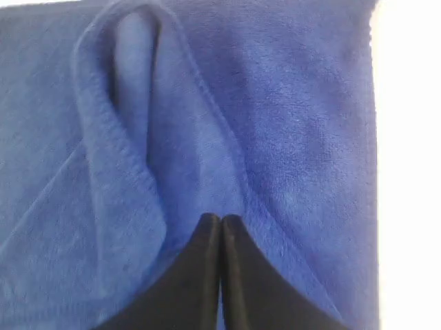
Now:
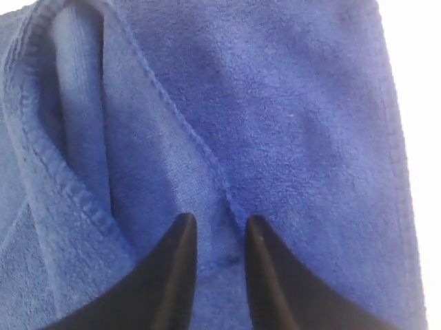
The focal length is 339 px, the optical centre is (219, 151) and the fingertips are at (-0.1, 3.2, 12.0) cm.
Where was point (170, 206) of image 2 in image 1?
[195, 175]
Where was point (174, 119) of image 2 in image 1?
[209, 108]
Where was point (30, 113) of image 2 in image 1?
[99, 91]
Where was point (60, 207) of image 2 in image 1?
[116, 165]
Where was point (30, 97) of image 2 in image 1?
[99, 78]
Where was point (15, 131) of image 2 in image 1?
[86, 102]
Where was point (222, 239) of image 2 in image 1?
[232, 202]
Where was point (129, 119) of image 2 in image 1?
[170, 104]
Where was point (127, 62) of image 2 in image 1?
[176, 60]
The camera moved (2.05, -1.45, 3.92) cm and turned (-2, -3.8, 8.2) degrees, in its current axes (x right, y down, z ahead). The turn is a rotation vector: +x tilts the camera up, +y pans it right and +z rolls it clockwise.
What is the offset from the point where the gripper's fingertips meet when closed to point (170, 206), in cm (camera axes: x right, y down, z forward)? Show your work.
Same point in image 1: (195, 175)
Lens distortion: small
Corrected for the turn = (195, 175) rotated by (2, 3.8, -8.2) degrees = (220, 165)
Shift in x = 220 - 170 = 50 px
Pixels from centre = 220 - 219 = 1 px
Depth = (focal length * move right - pixels from centre * move ahead) / shift = (339 * 2.05 - 1 * 3.92) / 50 = (694.95 - 3.92) / 50 = 691.03 / 50 = 13.8 cm
Right of the camera = (x - centre x) * depth / focal length = (170 - 219) * 13.8 / 339 = -2.0 cm
Down from the camera = (y - centre y) * depth / focal length = (206 - 151) * 13.8 / 339 = 2.2 cm
From the fingertips = (right, down, depth) - fingertips = (-2.0, 2.2, 13.8) - (-0.1, 3.2, 12.0) = (-1.9, -1.0, 1.8) cm
Would closing now pinch that exact spot? no
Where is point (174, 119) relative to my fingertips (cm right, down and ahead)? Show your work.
Same point in image 1: (209, 108)
Lens distortion: small
Corrected for the turn = (209, 108) rotated by (2, 3.8, -8.2) degrees = (225, 96)
Shift in x = 225 - 174 = 51 px
Pixels from centre = 225 - 219 = 6 px
Depth = (focal length * move right - pixels from centre * move ahead) / shift = (339 * 2.05 - 6 * 3.92) / 51 = (694.95 - 23.52) / 51 = 671.43 / 51 = 13.2 cm
Right of the camera = (x - centre x) * depth / focal length = (174 - 219) * 13.2 / 339 = -1.8 cm
Down from the camera = (y - centre y) * depth / focal length = (119 - 151) * 13.2 / 339 = -1.2 cm
From the fingertips = (right, down, depth) - fingertips = (-1.8, -1.2, 13.2) - (-0.1, 3.2, 12.0) = (-1.7, -4.4, 1.2) cm
Would closing now pinch that exact spot? no
